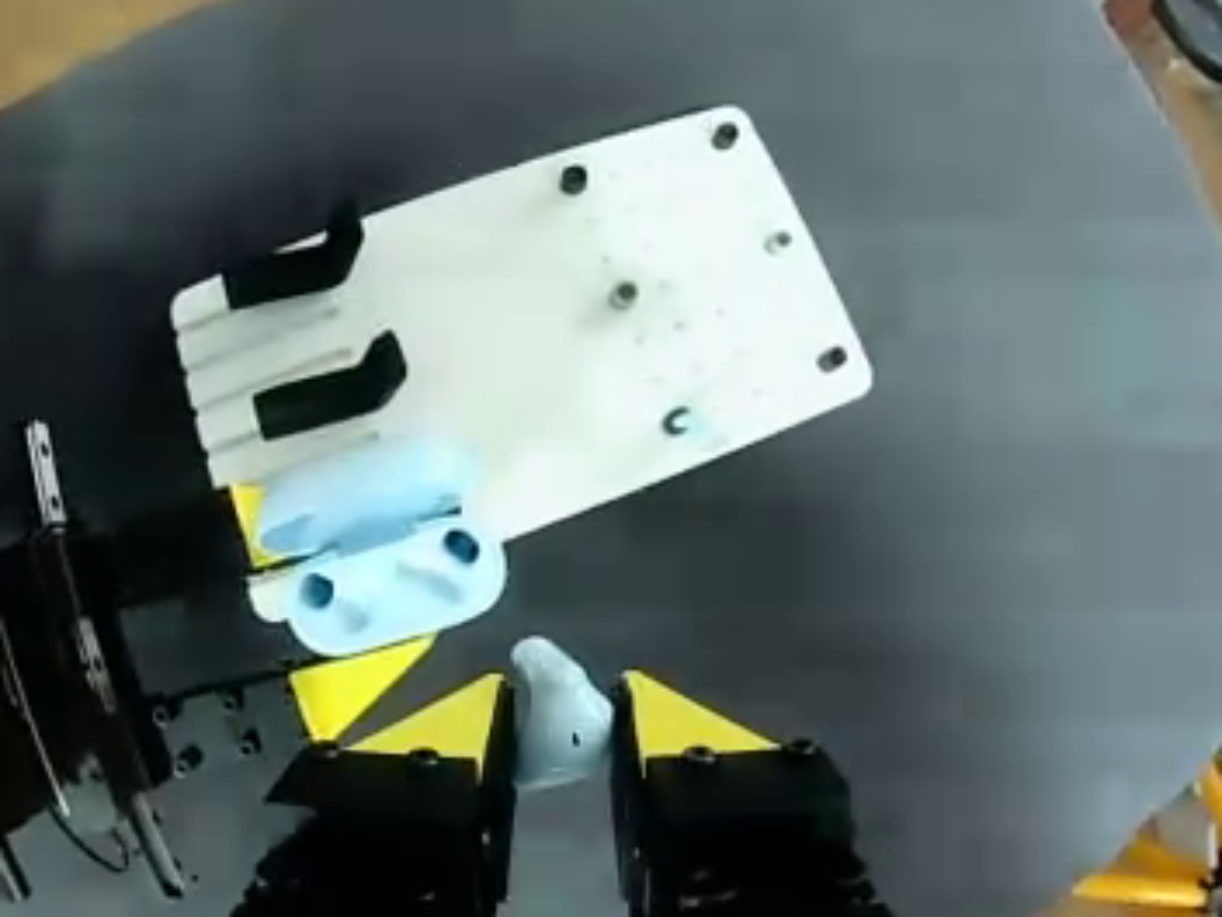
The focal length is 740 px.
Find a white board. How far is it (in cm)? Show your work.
Pixel: (546, 373)
Opposite edges: (452, 193), (576, 514)
Size in pixels = √((576 − 452)² + (514 − 193)²) = 344 px
Real size ≈ 15.7 cm
Depth = focal length × real size / size in pixels = 740 × 15.7 / 344 = 33.8 cm
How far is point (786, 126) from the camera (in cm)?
35.6
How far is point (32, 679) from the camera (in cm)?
13.7
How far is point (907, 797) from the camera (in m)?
0.304
